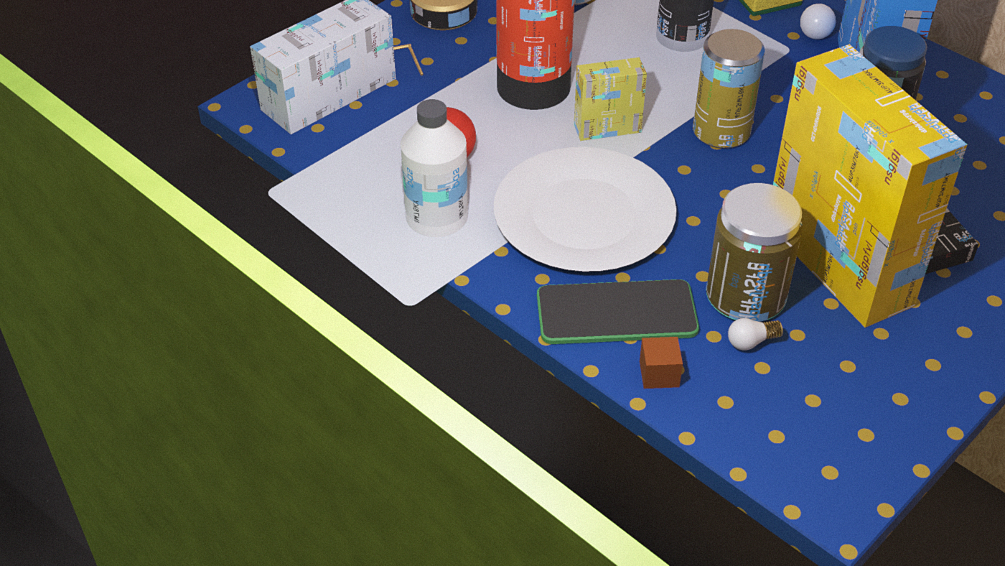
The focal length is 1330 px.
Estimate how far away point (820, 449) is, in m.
1.216
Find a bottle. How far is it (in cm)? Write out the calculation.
Position in the image: (434, 172)
Edge pixels: (402, 169), (466, 167)
Size in the image = √((466 - 402)² + (169 - 167)²) = 64 px
True size ≈ 6.5 cm
Distance from the camera = focal length · true size / size in the image = 1330 · 6.5 / 64 = 135.1 cm
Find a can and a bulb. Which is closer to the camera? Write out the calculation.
Can: at (728, 87), depth ≈ 144.4 cm
Bulb: at (752, 332), depth ≈ 127.9 cm
Depths: 127.9 < 144.4
Closer: bulb
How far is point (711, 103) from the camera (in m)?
1.468
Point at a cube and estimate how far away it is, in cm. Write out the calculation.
Position in the image: (660, 363)
Edge pixels: (660, 338), (662, 387)
Size in the image = √((662 - 660)² + (387 - 338)²) = 49 px
True size ≈ 4.7 cm
Distance from the camera = focal length · true size / size in the image = 1330 · 4.7 / 49 = 127.6 cm
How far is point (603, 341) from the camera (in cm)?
130.6
